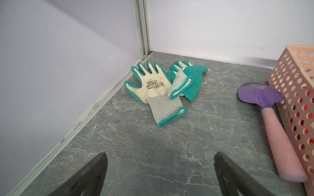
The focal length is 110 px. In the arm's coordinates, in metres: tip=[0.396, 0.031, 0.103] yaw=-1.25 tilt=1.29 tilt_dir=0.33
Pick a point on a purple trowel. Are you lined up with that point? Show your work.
Purple trowel: at (262, 96)
Spot straight below the gripper: (160, 184)
Offset right in the picture ≈ 0.207 m
Offset up in the picture ≈ 0.127 m
Picture right, in the arm's axes = (cos(yaw), sin(yaw)) = (cos(-1.25), sin(-1.25)) = (0.315, -0.949)
Picture up, in the arm's axes = (-sin(yaw), cos(yaw)) = (0.949, 0.315)
Move = offset right · picture right + offset up · picture up = 0.207 · (0.315, -0.949) + 0.127 · (0.949, 0.315) = (0.186, -0.156) m
Target = tip + move = (0.396, 0.031) + (0.186, -0.156) = (0.582, -0.125) m
Distance to move = √(0.186² + (-0.156)²) = 0.243 m
Lined up (within 0.02 m)? 0.243 ≥ 0.02, so no
